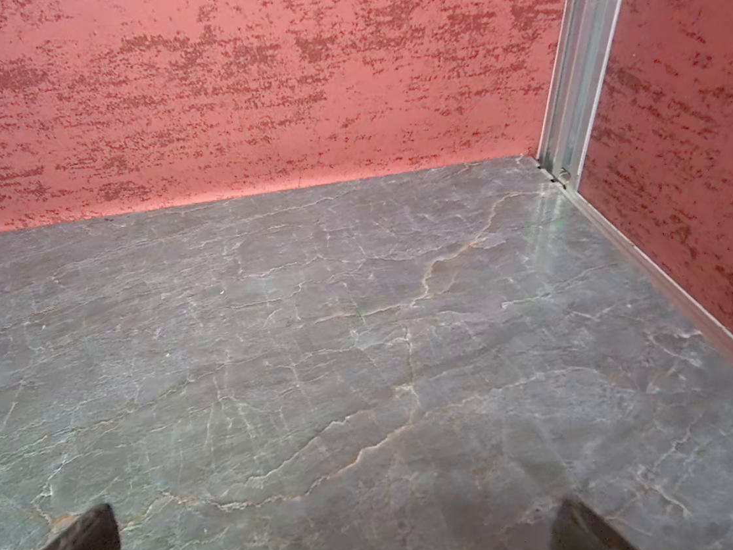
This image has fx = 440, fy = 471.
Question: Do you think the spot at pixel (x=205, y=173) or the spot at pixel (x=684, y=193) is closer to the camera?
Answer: The spot at pixel (x=684, y=193).

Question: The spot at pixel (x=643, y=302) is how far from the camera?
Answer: About 29.5 cm.

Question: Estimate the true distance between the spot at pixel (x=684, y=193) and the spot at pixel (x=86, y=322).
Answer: About 46.1 cm.

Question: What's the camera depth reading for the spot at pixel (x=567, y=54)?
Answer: About 44.2 cm.

